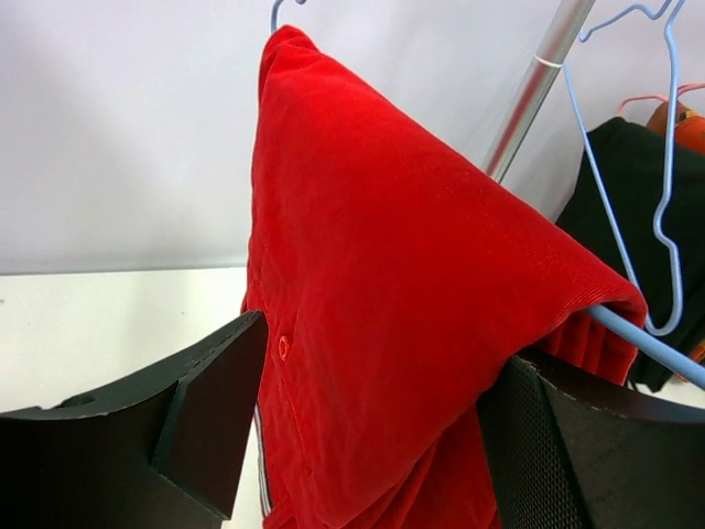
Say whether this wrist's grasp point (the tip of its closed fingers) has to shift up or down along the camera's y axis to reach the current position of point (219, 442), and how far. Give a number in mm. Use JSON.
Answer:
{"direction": "down", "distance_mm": 25}

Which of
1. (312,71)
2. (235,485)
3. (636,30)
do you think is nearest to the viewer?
(235,485)

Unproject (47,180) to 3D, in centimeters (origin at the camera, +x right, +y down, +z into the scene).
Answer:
(-37.8, -10.3, 51.8)

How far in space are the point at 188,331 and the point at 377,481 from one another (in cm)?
47.9

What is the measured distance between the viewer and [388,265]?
0.427ft

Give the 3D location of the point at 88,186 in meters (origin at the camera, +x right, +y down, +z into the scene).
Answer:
(-0.337, -0.098, 0.532)

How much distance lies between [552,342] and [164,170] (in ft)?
1.756

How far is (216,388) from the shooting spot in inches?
4.05

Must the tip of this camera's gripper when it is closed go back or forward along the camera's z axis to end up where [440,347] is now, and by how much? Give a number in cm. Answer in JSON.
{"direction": "back", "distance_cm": 3.6}

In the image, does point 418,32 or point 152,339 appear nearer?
point 418,32

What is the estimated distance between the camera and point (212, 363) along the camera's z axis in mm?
100

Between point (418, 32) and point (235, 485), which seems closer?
point (235, 485)

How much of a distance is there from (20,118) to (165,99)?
0.513 feet

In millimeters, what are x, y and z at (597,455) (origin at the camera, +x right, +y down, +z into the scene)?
(35, 28, 62)

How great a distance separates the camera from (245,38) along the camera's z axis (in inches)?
17.73

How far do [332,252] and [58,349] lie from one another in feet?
1.668

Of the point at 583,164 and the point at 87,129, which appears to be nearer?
the point at 87,129

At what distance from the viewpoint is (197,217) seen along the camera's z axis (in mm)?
592

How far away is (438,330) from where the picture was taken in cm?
11.4

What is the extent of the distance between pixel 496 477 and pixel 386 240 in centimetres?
7.3

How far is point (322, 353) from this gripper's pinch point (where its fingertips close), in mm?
17

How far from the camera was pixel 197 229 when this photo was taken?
605 mm

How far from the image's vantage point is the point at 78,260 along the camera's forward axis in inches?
23.75

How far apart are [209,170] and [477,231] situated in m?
0.494

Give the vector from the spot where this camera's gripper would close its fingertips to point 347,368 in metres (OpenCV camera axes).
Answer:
(-0.004, 0.014, -0.012)

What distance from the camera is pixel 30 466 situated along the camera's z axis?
0.052m

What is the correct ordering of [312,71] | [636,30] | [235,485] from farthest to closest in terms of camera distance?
1. [636,30]
2. [312,71]
3. [235,485]
